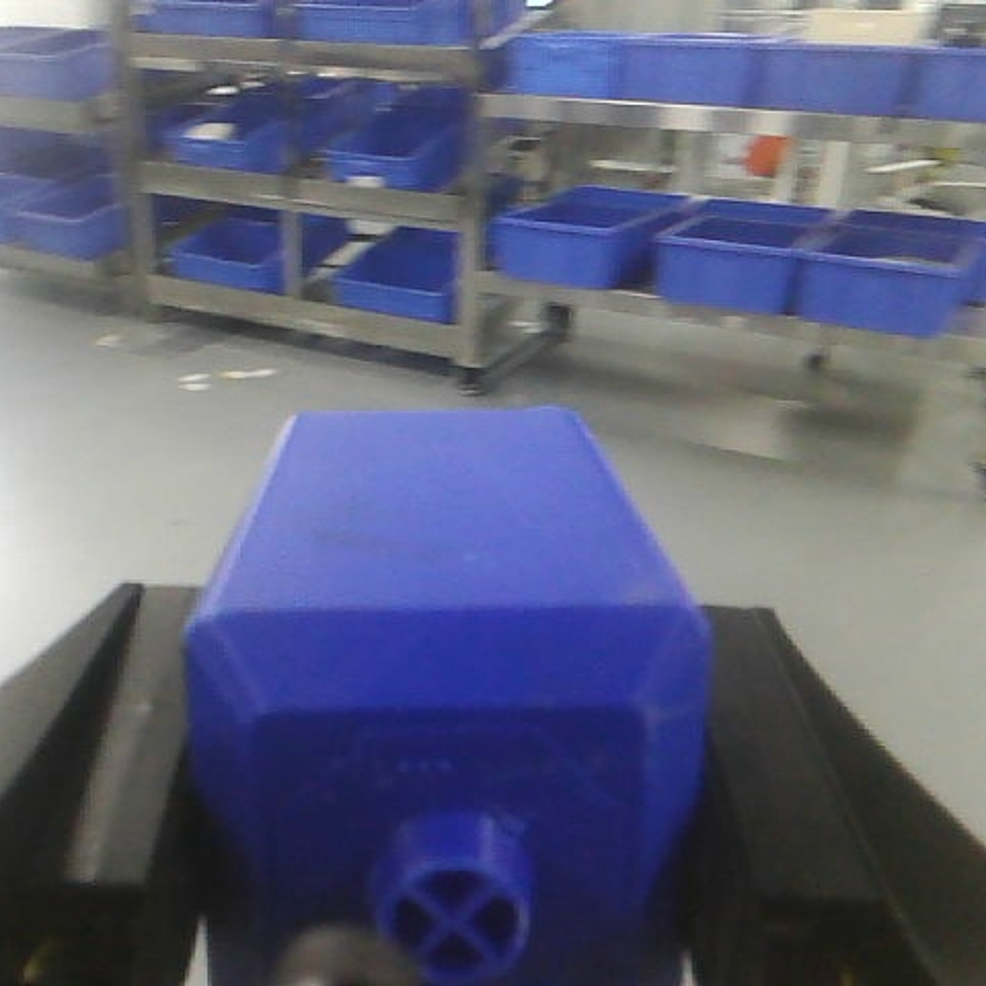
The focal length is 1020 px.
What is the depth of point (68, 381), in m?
3.02
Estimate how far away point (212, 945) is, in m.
0.09
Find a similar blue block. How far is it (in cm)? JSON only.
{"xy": [448, 641], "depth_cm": 8.7}
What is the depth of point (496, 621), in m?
0.09
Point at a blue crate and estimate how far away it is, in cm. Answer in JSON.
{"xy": [867, 278], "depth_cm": 224.8}
